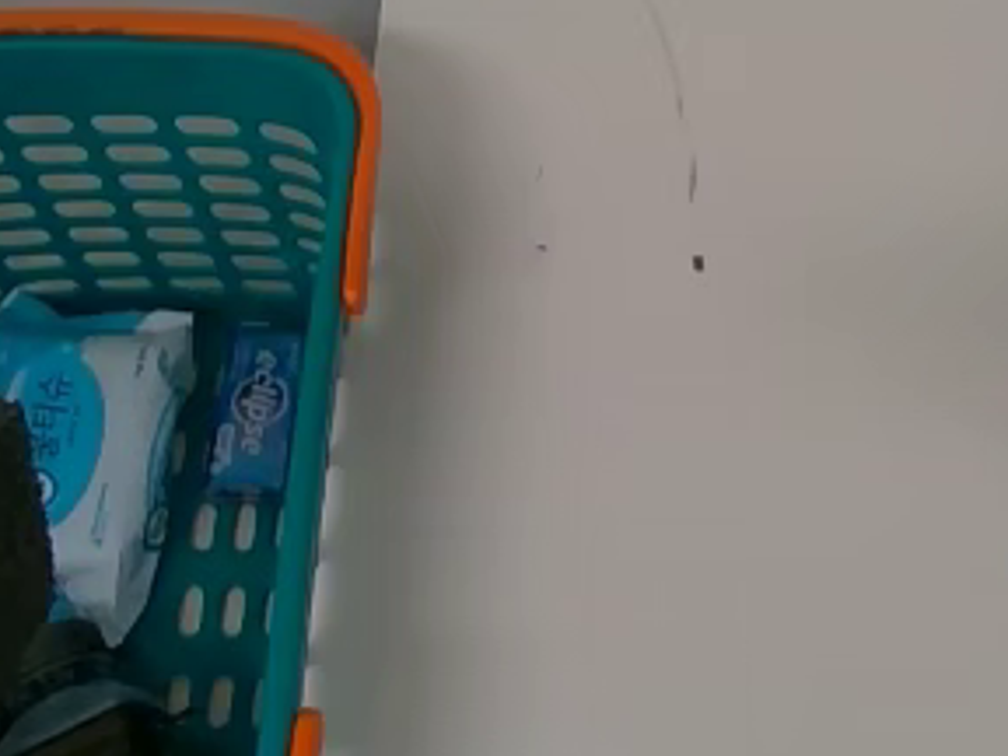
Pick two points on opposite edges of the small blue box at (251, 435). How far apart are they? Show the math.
Actual size ~ 7.6 cm
Edges: (245, 494), (262, 331)
Size in the image = sqrt((262 - 245)**2 + (494 - 331)**2) = 164 px
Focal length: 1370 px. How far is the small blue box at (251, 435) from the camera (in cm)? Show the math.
Depth = focal length * actual size / size in the image = 1370 * 7.6 / 164 = 63.5 cm
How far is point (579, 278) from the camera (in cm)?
50.2
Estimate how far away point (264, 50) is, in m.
0.492
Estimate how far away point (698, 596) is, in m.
0.448
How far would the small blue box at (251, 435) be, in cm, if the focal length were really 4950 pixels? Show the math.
Depth = focal length * actual size / size in the image = 4950 * 7.6 / 164 = 229.4 cm
